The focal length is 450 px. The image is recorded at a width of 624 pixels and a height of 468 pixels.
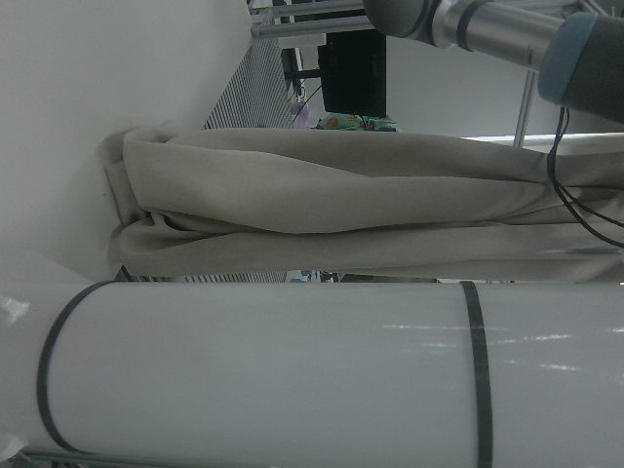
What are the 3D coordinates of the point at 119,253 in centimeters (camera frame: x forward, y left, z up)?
(68.3, 29.6, -3.3)

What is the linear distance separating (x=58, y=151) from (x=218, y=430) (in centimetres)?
45.3

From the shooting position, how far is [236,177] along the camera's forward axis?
0.623 metres

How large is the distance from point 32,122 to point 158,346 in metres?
0.390

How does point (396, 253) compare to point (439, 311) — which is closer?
point (439, 311)

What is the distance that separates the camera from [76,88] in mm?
598

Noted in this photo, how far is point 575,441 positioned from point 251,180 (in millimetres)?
486

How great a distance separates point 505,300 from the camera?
0.268m

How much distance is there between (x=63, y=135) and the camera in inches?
22.60

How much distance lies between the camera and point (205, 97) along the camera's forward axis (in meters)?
1.008

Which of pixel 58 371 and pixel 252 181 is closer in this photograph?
pixel 58 371

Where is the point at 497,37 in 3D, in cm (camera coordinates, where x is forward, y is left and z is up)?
(77.9, -31.8, 33.7)

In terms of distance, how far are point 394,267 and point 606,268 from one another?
0.952 feet

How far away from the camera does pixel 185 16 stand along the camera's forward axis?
91.9 cm

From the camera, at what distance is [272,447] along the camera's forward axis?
267 millimetres

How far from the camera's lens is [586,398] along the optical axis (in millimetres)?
232

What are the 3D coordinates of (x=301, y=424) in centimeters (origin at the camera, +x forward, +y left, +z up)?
(25.8, 0.7, -11.0)

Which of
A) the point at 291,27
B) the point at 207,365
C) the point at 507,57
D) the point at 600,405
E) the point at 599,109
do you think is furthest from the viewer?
the point at 291,27

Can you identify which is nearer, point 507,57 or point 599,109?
point 599,109

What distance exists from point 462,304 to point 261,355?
123mm

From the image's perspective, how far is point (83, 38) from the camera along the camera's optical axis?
612 mm

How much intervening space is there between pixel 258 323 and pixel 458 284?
13.2 centimetres

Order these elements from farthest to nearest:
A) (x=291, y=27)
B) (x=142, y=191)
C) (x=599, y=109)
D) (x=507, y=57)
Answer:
(x=291, y=27) → (x=507, y=57) → (x=142, y=191) → (x=599, y=109)
